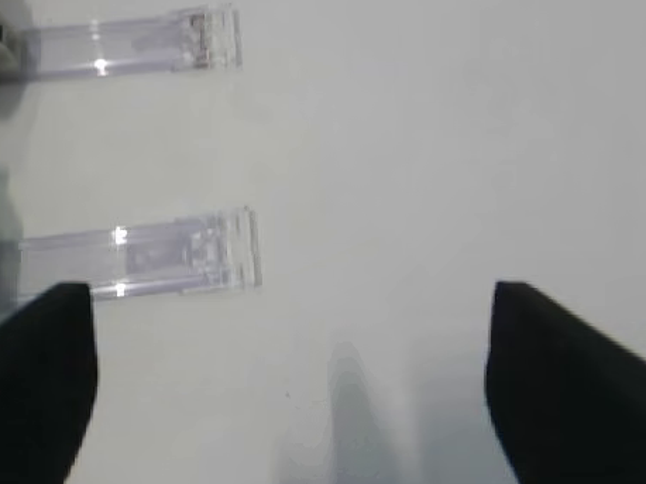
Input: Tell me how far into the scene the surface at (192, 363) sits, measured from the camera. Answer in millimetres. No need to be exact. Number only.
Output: 311
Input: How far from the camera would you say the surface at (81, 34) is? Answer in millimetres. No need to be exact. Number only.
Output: 371
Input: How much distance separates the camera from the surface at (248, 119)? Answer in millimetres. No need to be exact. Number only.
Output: 354
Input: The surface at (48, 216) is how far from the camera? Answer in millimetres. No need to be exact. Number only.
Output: 333
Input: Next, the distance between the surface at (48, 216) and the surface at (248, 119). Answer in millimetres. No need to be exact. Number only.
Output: 111
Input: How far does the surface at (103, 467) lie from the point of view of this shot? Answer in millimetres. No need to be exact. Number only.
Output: 296
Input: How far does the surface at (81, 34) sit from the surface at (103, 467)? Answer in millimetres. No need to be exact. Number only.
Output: 226
